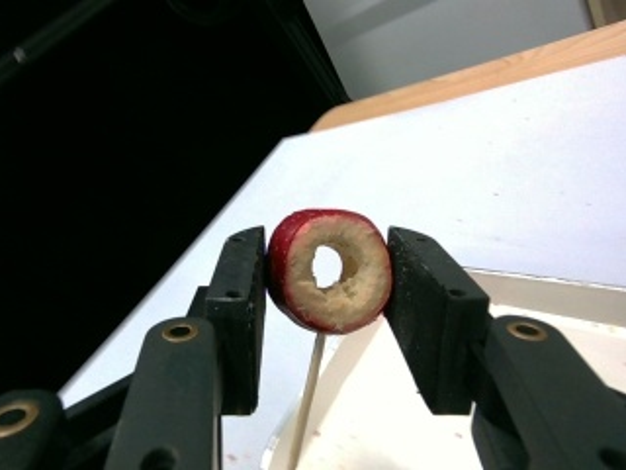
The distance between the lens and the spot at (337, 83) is one hundred forty-four centimetres.
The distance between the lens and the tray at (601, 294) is eighteen centimetres.
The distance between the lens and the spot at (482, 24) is one hundred thirty-nine centimetres.
